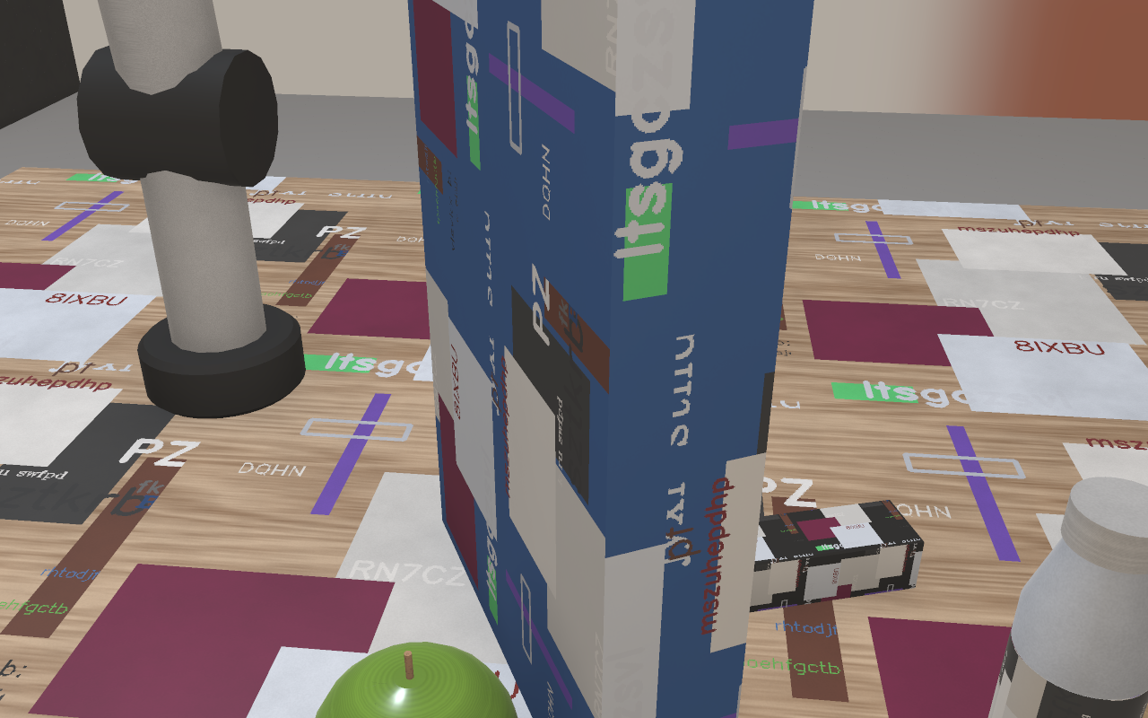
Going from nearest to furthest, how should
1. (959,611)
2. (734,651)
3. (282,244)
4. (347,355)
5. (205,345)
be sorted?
(734,651), (959,611), (205,345), (347,355), (282,244)

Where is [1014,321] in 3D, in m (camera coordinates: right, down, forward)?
(0.305, -0.026, 0.730)

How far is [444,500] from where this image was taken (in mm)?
511

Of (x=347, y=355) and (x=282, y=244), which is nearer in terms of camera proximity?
(x=347, y=355)

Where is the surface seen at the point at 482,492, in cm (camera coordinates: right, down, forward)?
(-3.7, 5.4, 42.9)

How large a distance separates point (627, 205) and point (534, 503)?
14.0 centimetres

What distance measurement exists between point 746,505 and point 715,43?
0.13m

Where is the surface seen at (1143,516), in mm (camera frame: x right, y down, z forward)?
(164, 45, 303)

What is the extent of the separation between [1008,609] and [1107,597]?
17.4 cm

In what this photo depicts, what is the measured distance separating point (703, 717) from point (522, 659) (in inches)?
3.65

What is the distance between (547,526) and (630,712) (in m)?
0.06

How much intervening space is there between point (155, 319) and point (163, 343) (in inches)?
4.74

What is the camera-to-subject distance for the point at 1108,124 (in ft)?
14.58

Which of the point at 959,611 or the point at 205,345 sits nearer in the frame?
the point at 959,611

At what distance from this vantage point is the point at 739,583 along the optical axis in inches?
12.65

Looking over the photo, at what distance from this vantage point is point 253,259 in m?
0.61

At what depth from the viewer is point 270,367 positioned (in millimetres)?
612

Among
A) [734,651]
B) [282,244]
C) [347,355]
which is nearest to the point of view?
[734,651]

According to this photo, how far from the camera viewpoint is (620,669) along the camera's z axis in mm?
319

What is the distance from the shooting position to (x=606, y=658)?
1.032 ft

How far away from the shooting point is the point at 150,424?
60.6 centimetres

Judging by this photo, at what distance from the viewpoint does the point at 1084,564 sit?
0.31m

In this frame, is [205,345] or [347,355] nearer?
[205,345]
